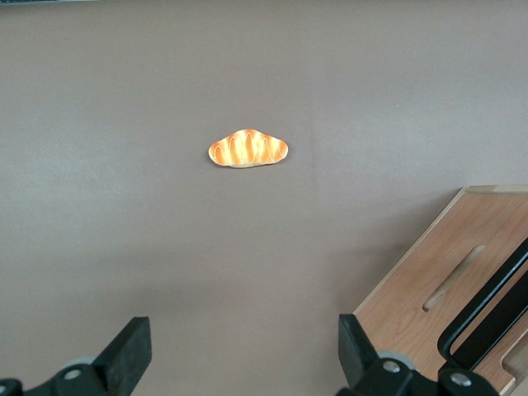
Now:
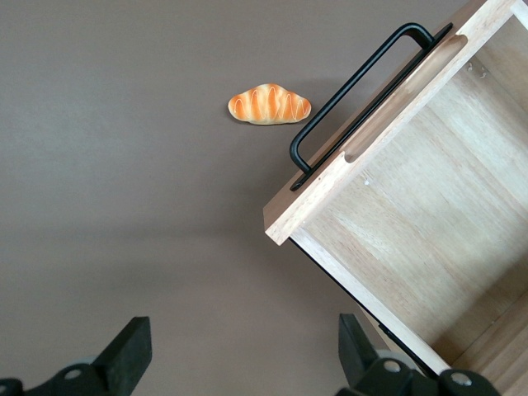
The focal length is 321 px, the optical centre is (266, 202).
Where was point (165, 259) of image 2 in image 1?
[156, 303]
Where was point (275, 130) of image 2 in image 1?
[254, 172]
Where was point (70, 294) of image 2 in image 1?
[64, 343]
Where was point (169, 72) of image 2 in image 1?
[152, 124]
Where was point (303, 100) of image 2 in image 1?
[279, 142]
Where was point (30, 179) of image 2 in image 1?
[24, 233]
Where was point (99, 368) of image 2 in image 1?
on the gripper
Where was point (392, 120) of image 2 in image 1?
moved
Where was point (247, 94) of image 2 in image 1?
[226, 140]
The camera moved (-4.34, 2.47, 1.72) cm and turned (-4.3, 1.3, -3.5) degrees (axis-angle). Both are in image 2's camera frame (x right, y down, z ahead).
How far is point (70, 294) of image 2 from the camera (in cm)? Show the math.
In image 1: (64, 343)
Lens distortion: small
Corrected for the turn = (64, 343) rotated by (4.3, -1.3, 3.5) degrees = (52, 305)
Shift in x = 52 − 70 = -18 px
Pixels from centre = 52 − 266 = -214 px
Depth = (focal length × move right − pixels from centre × move ahead) / shift = (321 × (-4.34) − (-214) × 1.72) / (-18) = (-1393.14 − (-368.08)) / (-18) = -1025.06 / (-18) = 56.9 cm
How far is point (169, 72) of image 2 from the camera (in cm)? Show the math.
In image 1: (152, 124)
Lens distortion: small
Corrected for the turn = (152, 124) rotated by (4.3, -1.3, 3.5) degrees = (147, 90)
Shift in x = 147 − 169 = -22 px
Pixels from centre = 147 − 266 = -119 px
Depth = (focal length × move right − pixels from centre × move ahead) / shift = (321 × (-4.34) − (-119) × 1.72) / (-22) = (-1393.14 − (-204.68)) / (-22) = -1188.46 / (-22) = 54.0 cm
